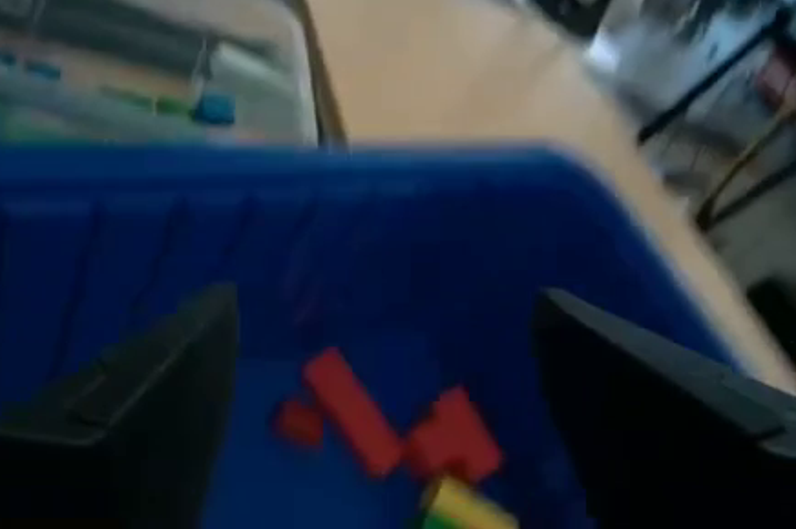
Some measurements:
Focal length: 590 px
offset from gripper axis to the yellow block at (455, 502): Right: 7.2 cm, down: 26.1 cm
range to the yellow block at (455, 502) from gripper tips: 33.4 cm
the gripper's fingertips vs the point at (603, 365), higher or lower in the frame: Higher
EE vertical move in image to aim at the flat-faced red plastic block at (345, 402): Down
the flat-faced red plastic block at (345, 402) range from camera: 41.4 cm
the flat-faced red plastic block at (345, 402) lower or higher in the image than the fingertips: Lower
